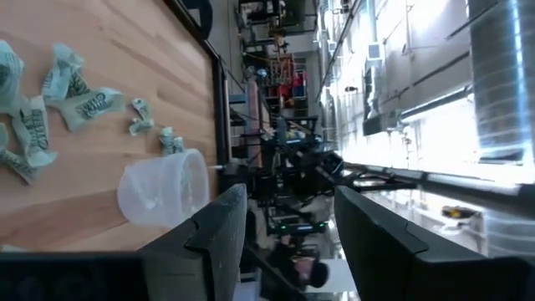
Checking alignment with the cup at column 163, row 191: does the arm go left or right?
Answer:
left
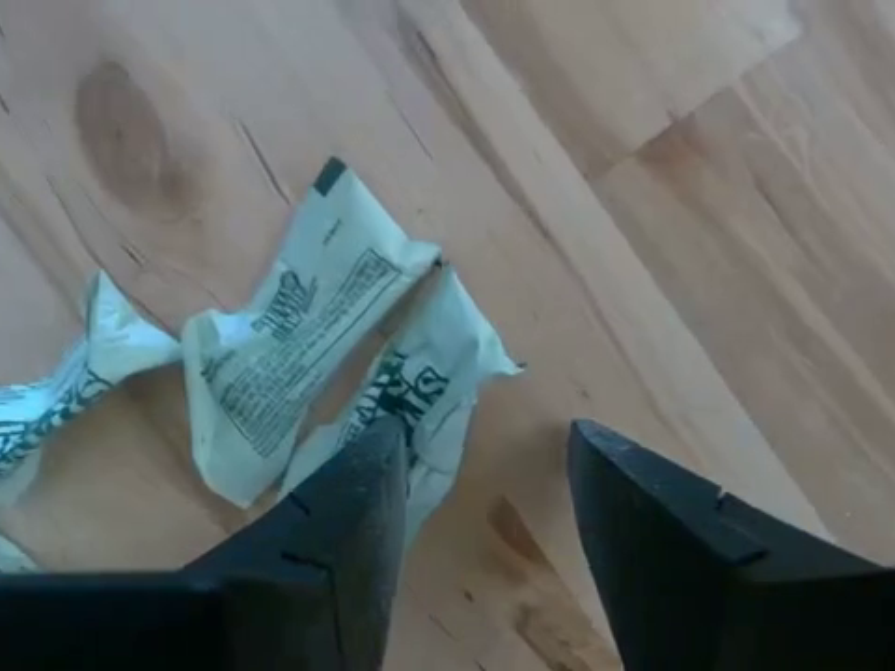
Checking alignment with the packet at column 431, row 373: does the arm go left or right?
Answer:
left
